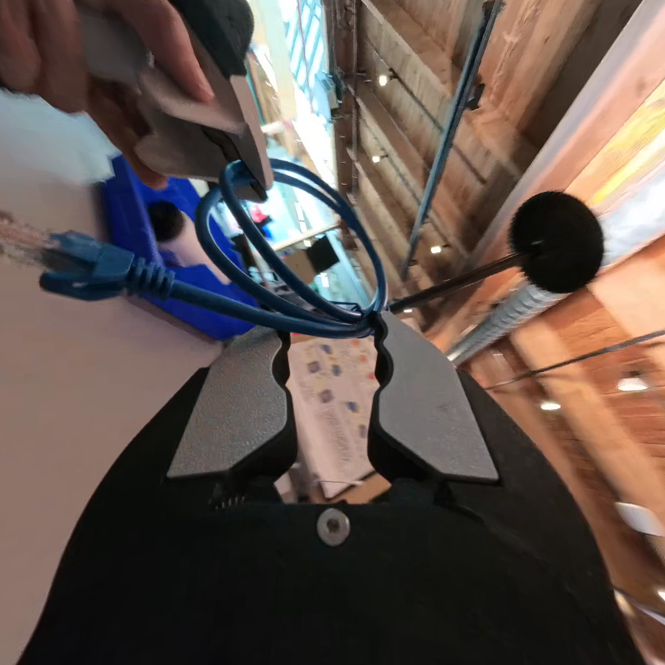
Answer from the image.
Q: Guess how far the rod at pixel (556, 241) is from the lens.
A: 105cm.
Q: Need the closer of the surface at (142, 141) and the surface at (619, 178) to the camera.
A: The surface at (142, 141).
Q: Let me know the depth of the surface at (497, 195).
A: 322cm.
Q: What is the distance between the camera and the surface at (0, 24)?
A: 11cm.
